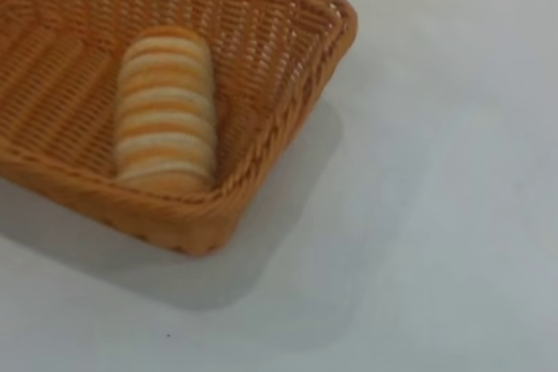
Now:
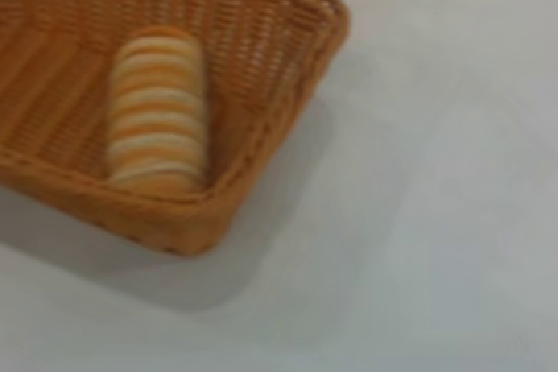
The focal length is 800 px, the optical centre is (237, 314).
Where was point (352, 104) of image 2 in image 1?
[359, 105]
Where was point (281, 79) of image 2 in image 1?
[289, 80]
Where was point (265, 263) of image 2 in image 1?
[271, 263]
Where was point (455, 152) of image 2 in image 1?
[462, 154]
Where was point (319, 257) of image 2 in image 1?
[325, 258]
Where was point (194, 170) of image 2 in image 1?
[202, 170]
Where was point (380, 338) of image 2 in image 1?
[384, 339]
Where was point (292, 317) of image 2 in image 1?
[296, 317]
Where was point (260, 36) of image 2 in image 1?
[268, 36]
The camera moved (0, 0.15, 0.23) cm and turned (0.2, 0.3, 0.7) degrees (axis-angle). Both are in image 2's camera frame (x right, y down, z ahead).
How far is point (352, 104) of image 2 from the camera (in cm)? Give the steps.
Same point in image 1: (359, 105)
Lens distortion: small
Without the rotation = (359, 105) rotated by (-0.2, -0.3, -0.7) degrees = (352, 107)
Disparity in y = 107 − 104 = 3 px, too small to triangulate
Depth by eye ≈ 56.9 cm
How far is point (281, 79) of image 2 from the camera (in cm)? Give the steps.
Same point in image 1: (289, 80)
Lens distortion: small
Without the rotation = (289, 80) rotated by (-0.2, -0.3, -0.7) degrees = (282, 83)
Disparity in y = 83 − 79 = 4 px, too small to triangulate
Depth by eye ≈ 52.4 cm
